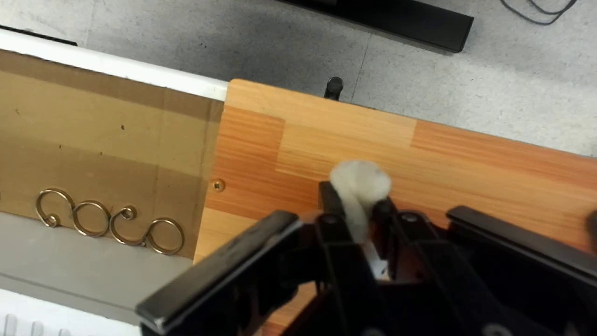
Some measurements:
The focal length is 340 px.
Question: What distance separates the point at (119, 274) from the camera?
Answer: 0.277 metres

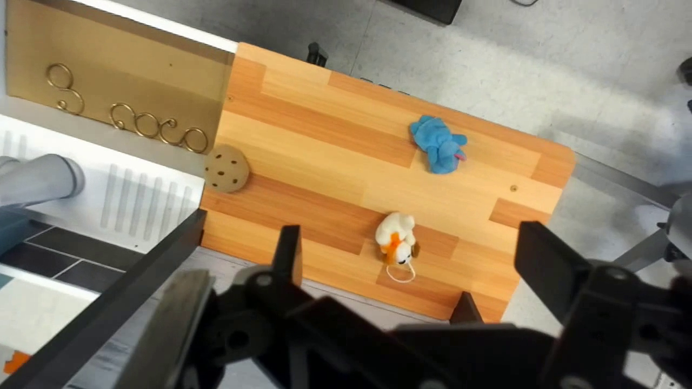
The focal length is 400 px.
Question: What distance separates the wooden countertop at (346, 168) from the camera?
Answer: 0.459 metres

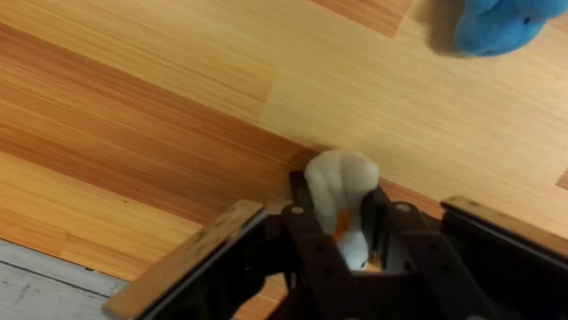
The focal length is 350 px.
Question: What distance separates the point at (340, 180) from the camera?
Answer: 0.152 metres

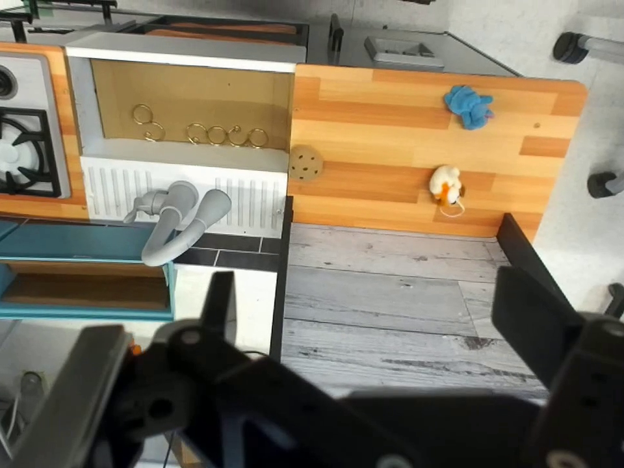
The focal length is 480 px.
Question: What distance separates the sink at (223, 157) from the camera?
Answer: 0.798 metres

